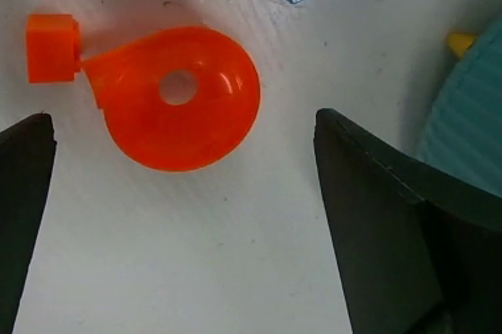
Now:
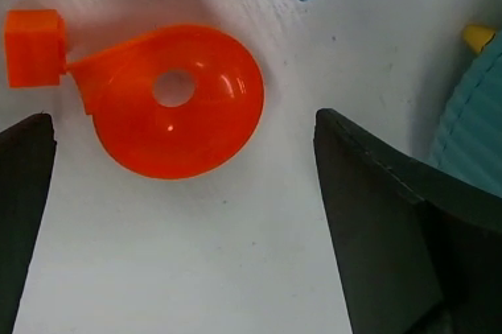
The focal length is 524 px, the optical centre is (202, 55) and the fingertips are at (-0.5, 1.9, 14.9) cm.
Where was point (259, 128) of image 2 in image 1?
[256, 125]
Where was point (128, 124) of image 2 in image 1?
[136, 120]
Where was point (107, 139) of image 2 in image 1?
[117, 133]
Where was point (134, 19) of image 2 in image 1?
[141, 22]
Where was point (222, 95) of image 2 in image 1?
[222, 93]
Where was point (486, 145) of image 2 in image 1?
[467, 140]
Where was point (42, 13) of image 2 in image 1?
[59, 17]
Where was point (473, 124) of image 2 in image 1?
[456, 123]
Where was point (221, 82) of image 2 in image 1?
[221, 81]
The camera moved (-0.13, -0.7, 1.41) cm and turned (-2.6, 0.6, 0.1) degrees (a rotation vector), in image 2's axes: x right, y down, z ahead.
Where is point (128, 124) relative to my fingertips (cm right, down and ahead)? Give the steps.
Match in image 1: (136, 120)
Lens distortion: small
With the camera's turn undone = (136, 120) rotated by (2.6, -0.6, -0.1) degrees = (131, 96)
Parallax in y = 96 - 124 = -28 px
Pixels from centre = 96 - 55 = 41 px
Depth = (focal length · move down - pixels from centre · move ahead) / parallax = (524 · (-0.7) - 41 · 1.41) / (-28) = (-366.8 - 57.81) / (-28) = -424.61 / (-28) = 15.2 cm
Right of the camera = (x - centre x) · depth / focal length = (128 - 202) · 15.2 / 524 = -2.1 cm
Down from the camera = (y - centre y) · depth / focal length = (124 - 55) · 15.2 / 524 = 2.0 cm
From the fingertips = (right, down, depth) - fingertips = (-2.1, 2.0, 15.2) - (-0.5, 1.9, 14.9) = (-1.6, 0.1, 0.3) cm
Between the fingers? yes
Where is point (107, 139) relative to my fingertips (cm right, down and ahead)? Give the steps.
Match in image 1: (117, 133)
Lens distortion: small
With the camera's turn undone = (117, 133) rotated by (2.6, -0.6, -0.1) degrees = (112, 109)
Parallax in y = 109 - 139 = -30 px
Pixels from centre = 109 - 55 = 54 px
Depth = (focal length · move down - pixels from centre · move ahead) / parallax = (524 · (-0.7) - 54 · 1.41) / (-30) = (-366.8 - 76.14) / (-30) = -442.94 / (-30) = 14.8 cm
Right of the camera = (x - centre x) · depth / focal length = (107 - 202) · 14.8 / 524 = -2.7 cm
Down from the camera = (y - centre y) · depth / focal length = (139 - 55) · 14.8 / 524 = 2.4 cm
From the fingertips = (right, down, depth) - fingertips = (-2.7, 2.4, 14.8) - (-0.5, 1.9, 14.9) = (-2.2, 0.5, -0.1) cm
Between the fingers? maybe
